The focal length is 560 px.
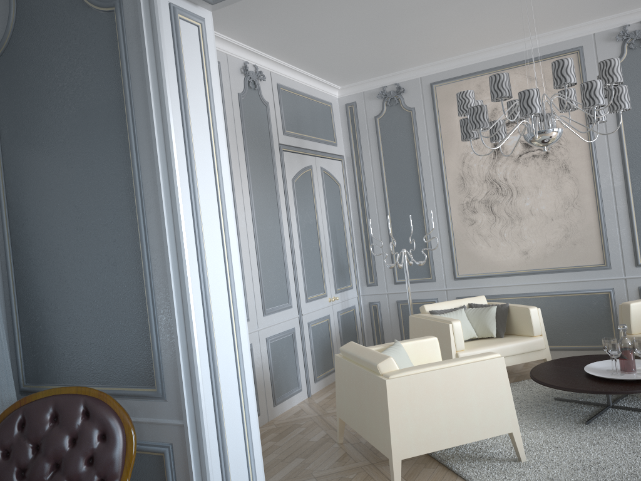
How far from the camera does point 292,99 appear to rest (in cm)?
480

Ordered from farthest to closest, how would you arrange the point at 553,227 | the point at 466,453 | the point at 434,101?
the point at 434,101 > the point at 553,227 > the point at 466,453

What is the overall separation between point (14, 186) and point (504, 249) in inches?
154

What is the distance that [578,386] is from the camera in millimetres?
3184

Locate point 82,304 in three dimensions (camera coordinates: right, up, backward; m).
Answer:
(-0.92, -0.28, -2.14)

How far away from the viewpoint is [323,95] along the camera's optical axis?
534cm

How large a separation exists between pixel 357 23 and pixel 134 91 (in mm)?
2385

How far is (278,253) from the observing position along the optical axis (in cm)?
434

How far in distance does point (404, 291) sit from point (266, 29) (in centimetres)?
276

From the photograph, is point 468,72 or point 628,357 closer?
point 628,357

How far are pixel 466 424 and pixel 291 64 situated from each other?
3201 mm

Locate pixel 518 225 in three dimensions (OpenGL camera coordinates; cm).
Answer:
(173, 4, -485)

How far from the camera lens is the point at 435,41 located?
450 cm

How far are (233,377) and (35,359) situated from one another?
0.88 m

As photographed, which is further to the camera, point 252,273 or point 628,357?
point 252,273

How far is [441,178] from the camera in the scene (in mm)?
5154

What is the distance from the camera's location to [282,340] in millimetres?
4236

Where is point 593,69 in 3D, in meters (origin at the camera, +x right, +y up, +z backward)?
(2.23, 1.31, -4.53)

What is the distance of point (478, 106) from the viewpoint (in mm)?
3290

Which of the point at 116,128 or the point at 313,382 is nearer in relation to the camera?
the point at 116,128

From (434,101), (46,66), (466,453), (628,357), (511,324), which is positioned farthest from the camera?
(434,101)

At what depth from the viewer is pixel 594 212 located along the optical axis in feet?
15.0

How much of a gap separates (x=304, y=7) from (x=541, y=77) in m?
2.29
